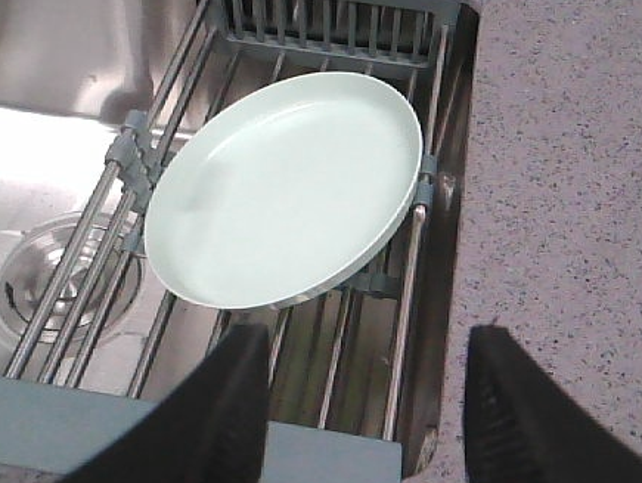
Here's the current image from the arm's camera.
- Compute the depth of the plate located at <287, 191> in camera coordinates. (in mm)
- ~464 mm
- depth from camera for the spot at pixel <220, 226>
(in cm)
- ~46.8 cm
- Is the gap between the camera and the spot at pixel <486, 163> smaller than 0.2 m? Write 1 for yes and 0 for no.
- 0
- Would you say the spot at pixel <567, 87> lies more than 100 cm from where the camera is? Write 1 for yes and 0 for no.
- 0
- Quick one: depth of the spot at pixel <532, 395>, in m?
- ~0.094 m
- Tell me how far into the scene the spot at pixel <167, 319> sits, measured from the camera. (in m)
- ~0.459 m
